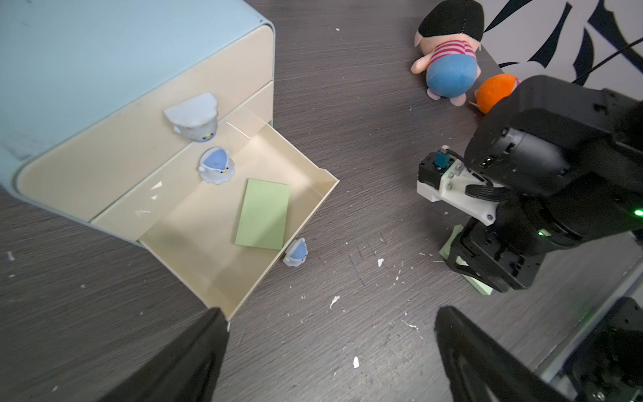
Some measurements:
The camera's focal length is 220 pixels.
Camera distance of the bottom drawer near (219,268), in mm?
~243 mm
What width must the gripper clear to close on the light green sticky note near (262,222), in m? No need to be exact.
~0.05 m
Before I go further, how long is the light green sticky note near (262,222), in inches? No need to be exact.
~3 in
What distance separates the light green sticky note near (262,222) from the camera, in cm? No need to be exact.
~27 cm
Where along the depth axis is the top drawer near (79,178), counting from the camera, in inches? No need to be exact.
~4 in
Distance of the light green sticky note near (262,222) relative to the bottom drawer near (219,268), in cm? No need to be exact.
~6 cm
